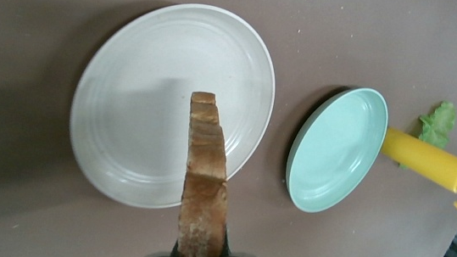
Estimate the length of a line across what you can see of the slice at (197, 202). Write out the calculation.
Actual span ≈ 1.7 cm
Opposite edges: (181, 202), (226, 204)
Apparent span = sqrt((226 - 181)^2 + (204 - 202)^2) = 45 px
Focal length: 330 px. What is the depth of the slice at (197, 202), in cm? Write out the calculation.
Distance from the camera = focal length * actual span / apparent span = 330 * 1.7 / 45 = 12.5 cm
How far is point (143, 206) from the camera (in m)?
0.33
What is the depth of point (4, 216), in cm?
27.5
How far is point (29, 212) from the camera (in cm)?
28.5
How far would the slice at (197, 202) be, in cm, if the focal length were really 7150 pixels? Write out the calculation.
Distance from the camera = focal length * actual span / apparent span = 7150 * 1.7 / 45 = 270.1 cm
